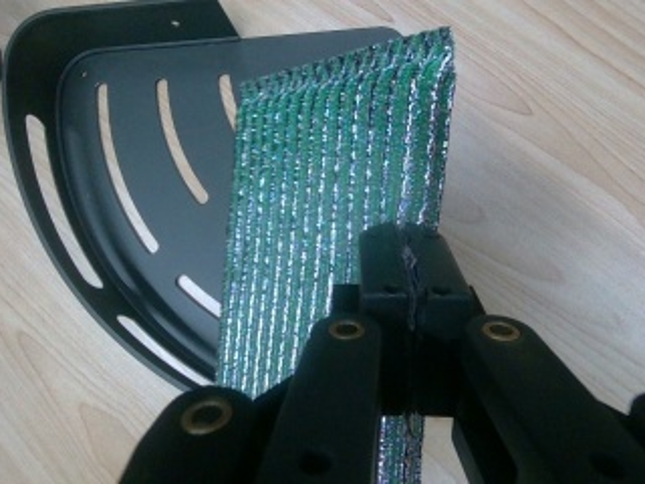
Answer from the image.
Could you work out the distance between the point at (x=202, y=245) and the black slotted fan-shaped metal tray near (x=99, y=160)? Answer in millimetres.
Estimated: 88 millimetres.
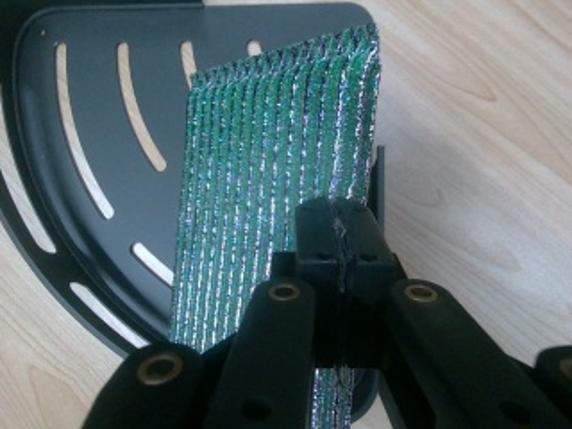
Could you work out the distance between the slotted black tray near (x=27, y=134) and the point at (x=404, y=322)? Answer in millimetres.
Estimated: 253 millimetres.
